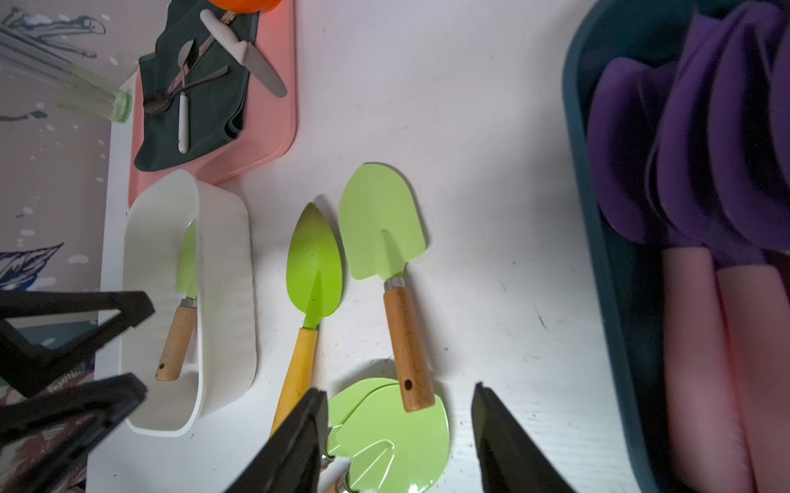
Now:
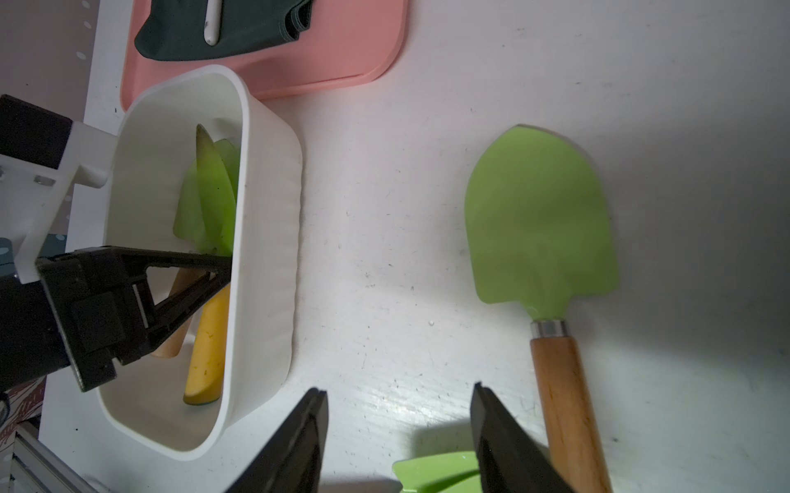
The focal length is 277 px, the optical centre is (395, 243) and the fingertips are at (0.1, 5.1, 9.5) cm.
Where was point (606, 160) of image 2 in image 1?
[411, 173]
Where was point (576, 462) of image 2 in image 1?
[401, 360]
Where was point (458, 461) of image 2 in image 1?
[360, 389]
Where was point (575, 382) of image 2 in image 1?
[401, 312]
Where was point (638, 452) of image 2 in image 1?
[458, 352]
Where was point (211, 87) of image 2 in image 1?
[179, 184]
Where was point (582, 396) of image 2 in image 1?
[405, 320]
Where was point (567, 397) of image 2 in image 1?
[396, 323]
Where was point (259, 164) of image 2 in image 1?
[209, 225]
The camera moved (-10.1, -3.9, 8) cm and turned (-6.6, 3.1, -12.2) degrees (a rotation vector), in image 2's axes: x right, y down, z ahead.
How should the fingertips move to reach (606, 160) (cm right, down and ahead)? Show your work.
In image 1: (411, 173)
Lens distortion: small
With the camera's turn undone = (411, 173) rotated by (6.6, -3.1, 12.2) degrees = (415, 142)
Shift in x = 415 − 606 = -191 px
Pixels from centre = 415 − 395 = 20 px
Depth = (focal length × move right − pixels from centre × move ahead) ÷ shift = (277 × (-10.1) − 20 × 8) ÷ (-191) = (-2797.7 − 160) ÷ (-191) = -2957.7 ÷ (-191) = 15.5 cm
Right of the camera ≈ 11.8 cm
Down from the camera ≈ -4.3 cm
Offset = (right, down, depth) − fingertips = (11.8, -4.3, 15.5) − (0.1, 5.1, 9.5) = (11.7, -9.4, 6.0) cm
Between the fingers? no
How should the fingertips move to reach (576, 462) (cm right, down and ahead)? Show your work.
In image 1: (401, 360)
Lens distortion: small
With the camera's turn undone = (401, 360) rotated by (6.6, -3.1, 12.2) degrees = (366, 322)
Shift in x = 366 − 576 = -210 px
Pixels from centre = 366 − 395 = -29 px
Depth = (focal length × move right − pixels from centre × move ahead) ÷ shift = (277 × (-10.1) − (-29) × 8) ÷ (-210) = (-2797.7 − (-232)) ÷ (-210) = -2565.7 ÷ (-210) = 12.2 cm
Right of the camera ≈ 8.0 cm
Down from the camera ≈ 9.0 cm
Offset = (right, down, depth) − fingertips = (8.0, 9.0, 12.2) − (0.1, 5.1, 9.5) = (7.9, 3.9, 2.7) cm
Between the fingers? no
